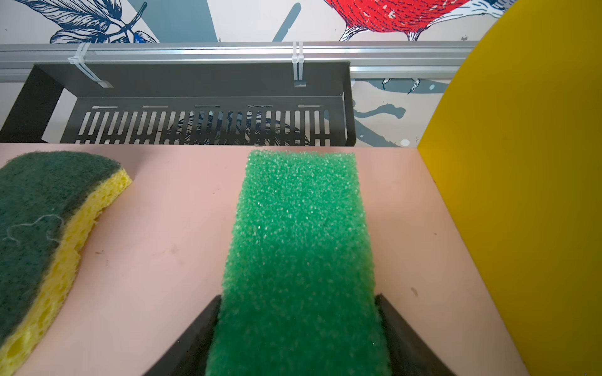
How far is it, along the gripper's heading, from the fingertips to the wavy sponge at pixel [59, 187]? 0.039 metres from the fingertips.
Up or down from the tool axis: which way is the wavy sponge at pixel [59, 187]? Move the gripper up.
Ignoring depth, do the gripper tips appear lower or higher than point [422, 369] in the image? The gripper tips are higher in the image.
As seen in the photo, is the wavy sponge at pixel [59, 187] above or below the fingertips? In the photo, the wavy sponge at pixel [59, 187] is above the fingertips.
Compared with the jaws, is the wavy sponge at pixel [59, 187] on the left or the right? Looks like left.
